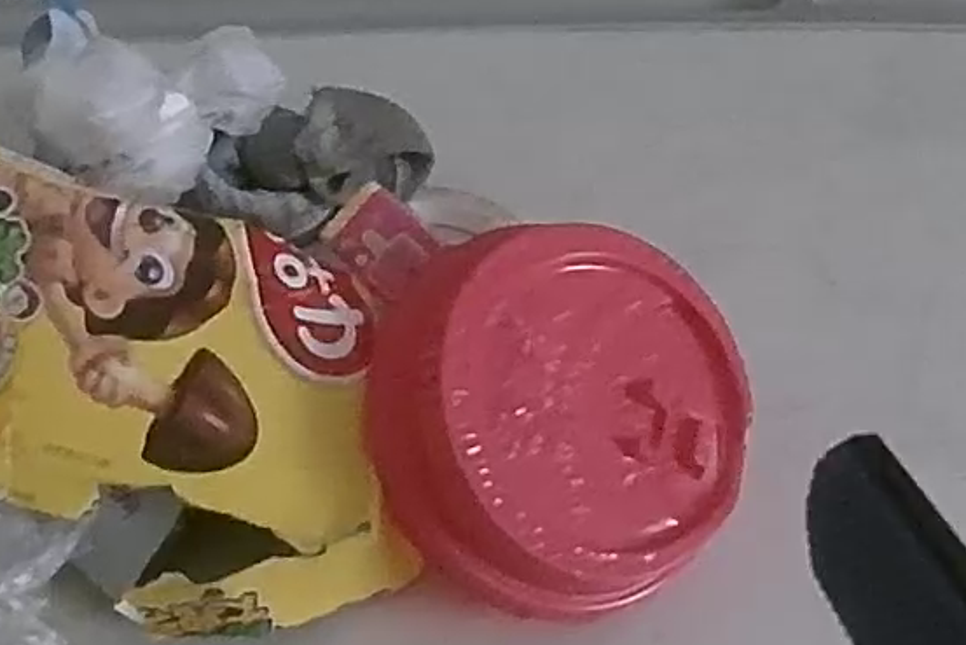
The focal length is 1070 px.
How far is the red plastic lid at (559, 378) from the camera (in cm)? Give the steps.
Real size ≈ 7.9 cm
Opposite edges: (559, 224), (559, 619)
Apparent size = 619 − 224 = 395 px
Depth = focal length × real size ÷ apparent size = 1070 × 7.9 ÷ 395 = 21.4 cm
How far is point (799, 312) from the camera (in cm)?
26.5
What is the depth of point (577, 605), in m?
0.193
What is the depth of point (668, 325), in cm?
21.4
